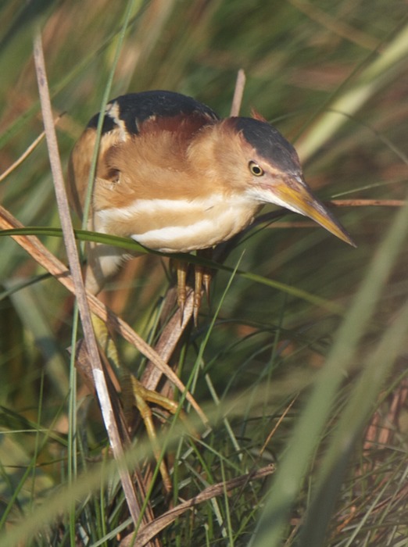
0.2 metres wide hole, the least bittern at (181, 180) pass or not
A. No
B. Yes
B. Yes

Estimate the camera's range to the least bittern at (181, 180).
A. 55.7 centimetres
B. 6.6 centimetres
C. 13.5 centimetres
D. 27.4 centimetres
A. 55.7 centimetres

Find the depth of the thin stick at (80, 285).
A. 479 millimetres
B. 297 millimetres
A. 479 millimetres

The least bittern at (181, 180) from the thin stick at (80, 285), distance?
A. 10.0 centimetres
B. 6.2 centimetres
A. 10.0 centimetres

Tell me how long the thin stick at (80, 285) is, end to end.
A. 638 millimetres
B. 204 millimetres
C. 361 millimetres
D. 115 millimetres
B. 204 millimetres

